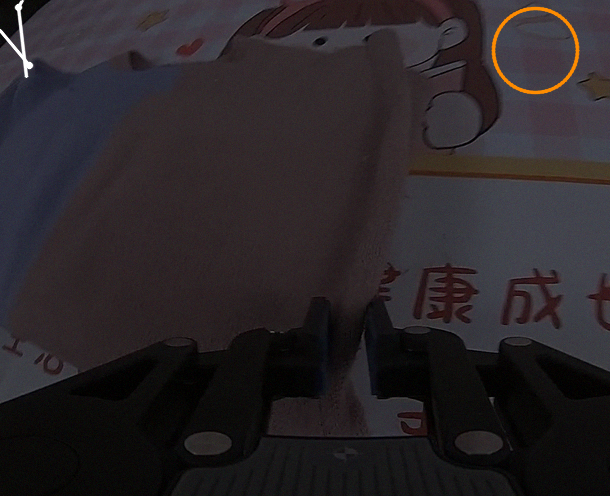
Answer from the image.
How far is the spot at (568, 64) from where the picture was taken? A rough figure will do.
The depth is 23 centimeters.

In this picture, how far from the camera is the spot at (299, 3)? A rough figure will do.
I'd estimate 34 centimeters.

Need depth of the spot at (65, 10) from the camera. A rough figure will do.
Close to 52 centimeters.

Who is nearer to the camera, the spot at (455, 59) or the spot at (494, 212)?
The nearer one is the spot at (494, 212).

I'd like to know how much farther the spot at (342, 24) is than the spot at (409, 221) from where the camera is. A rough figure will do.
Something like 10 centimeters.

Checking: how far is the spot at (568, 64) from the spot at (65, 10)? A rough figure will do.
Around 62 centimeters.

